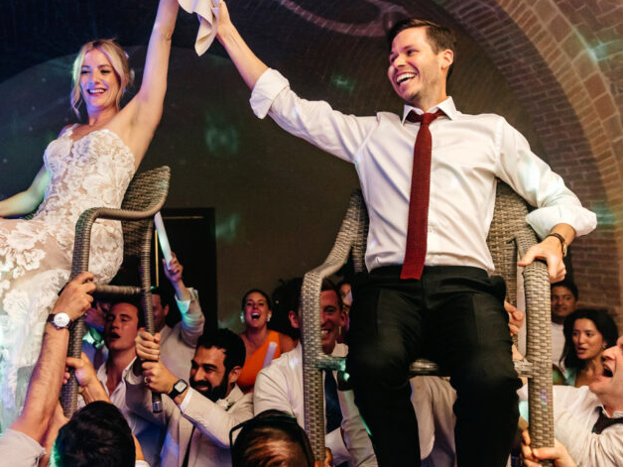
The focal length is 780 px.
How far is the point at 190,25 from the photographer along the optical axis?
27.0ft

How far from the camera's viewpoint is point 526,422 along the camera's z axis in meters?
2.61

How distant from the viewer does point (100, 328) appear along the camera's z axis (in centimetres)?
454

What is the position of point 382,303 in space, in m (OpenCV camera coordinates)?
(0.22, 0.22, 2.51)

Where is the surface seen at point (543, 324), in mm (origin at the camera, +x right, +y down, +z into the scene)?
(711, 282, 2475)

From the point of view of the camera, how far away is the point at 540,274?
2.44 metres

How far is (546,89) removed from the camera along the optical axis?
6.50m

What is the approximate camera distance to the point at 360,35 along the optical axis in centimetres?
822

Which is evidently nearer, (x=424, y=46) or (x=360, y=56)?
(x=424, y=46)

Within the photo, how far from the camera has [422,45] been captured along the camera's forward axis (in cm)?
274

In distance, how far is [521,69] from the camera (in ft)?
21.3

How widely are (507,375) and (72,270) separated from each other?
4.52ft

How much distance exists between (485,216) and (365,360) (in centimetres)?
77

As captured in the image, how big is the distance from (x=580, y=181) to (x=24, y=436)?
558 cm

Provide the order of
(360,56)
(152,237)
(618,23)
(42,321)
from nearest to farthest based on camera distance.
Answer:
(42,321)
(152,237)
(618,23)
(360,56)

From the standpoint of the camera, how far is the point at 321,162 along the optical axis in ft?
30.6

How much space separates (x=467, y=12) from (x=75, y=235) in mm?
4637

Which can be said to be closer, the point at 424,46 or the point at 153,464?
the point at 424,46

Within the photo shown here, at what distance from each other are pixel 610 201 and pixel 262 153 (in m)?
4.01

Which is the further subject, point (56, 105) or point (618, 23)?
point (56, 105)

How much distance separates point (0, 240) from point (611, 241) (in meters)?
5.36

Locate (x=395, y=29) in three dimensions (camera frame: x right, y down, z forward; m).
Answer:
(0.30, -0.73, 2.83)

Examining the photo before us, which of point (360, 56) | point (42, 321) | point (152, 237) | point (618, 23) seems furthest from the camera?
point (360, 56)
